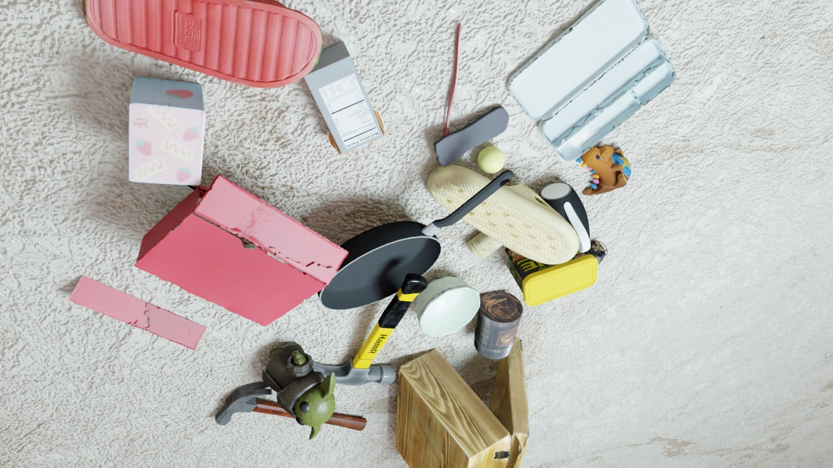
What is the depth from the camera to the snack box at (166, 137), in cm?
69.5
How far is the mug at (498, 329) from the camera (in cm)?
112.9
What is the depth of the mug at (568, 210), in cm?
96.4
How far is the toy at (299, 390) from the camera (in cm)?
102.8
